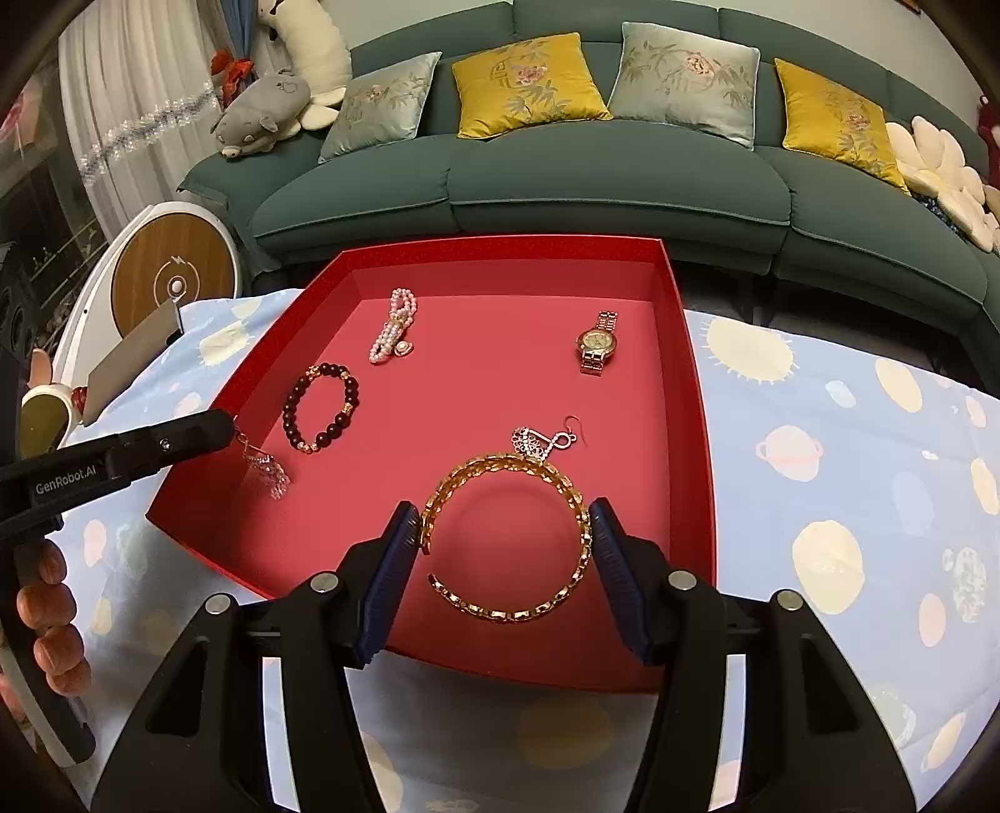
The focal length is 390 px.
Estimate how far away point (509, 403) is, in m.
0.207
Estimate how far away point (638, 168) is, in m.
0.582
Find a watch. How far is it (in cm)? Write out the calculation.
Position in the image: (599, 343)
Edges: (577, 343), (616, 343)
Size in the image = 616 - 577 = 39 px
Physical size ≈ 2.2 cm
Distance = focal length × physical size / size in the image = 390 × 2.2 / 39 = 22.0 cm
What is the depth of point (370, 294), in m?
0.295
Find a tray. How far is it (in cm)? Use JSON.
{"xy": [491, 365], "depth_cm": 22.8}
